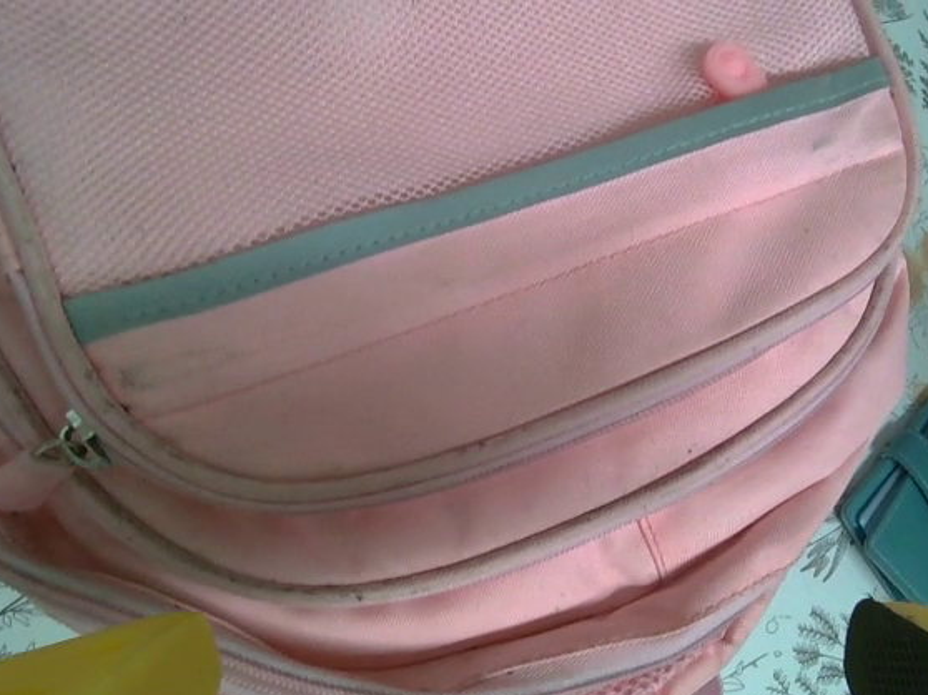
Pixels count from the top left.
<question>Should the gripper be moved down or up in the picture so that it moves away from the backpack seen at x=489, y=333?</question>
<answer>Down.</answer>
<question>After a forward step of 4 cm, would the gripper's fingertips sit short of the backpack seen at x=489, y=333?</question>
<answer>Yes.</answer>
